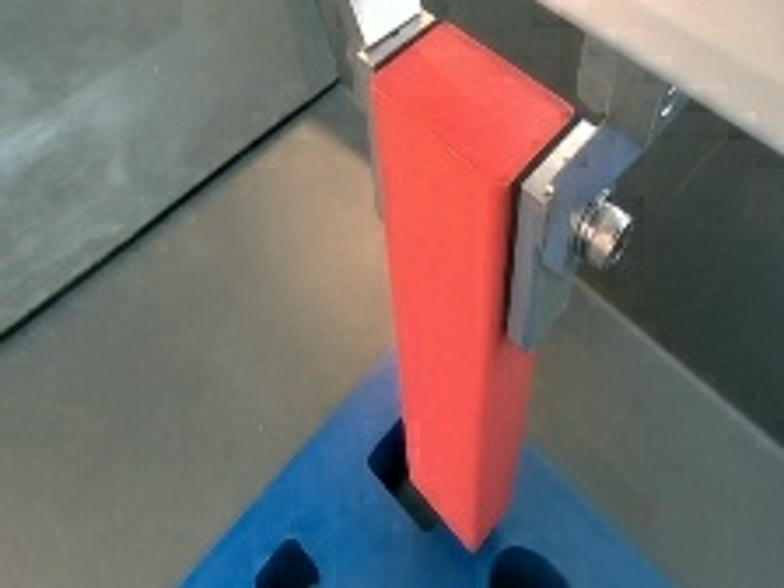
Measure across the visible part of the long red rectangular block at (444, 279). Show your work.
Physical span ≈ 13.0 cm
Edges: (413, 482), (480, 46)
Span in pixels = sqrt((480 - 413)^2 + (482 - 46)^2) = 441 px
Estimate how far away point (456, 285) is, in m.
0.130
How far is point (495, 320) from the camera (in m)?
0.130
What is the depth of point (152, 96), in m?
0.401
